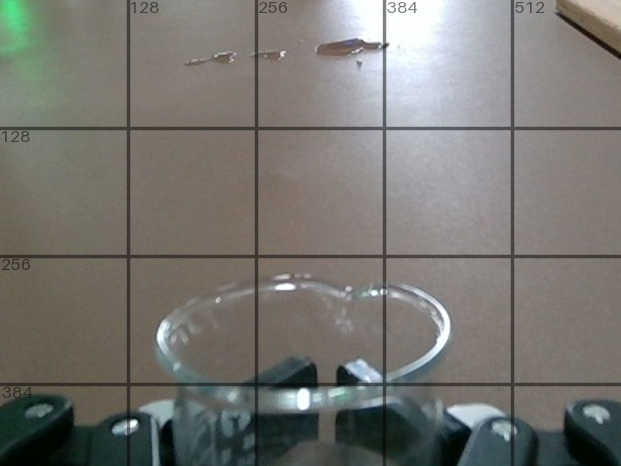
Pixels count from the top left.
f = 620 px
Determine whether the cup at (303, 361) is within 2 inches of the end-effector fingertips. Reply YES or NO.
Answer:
YES.
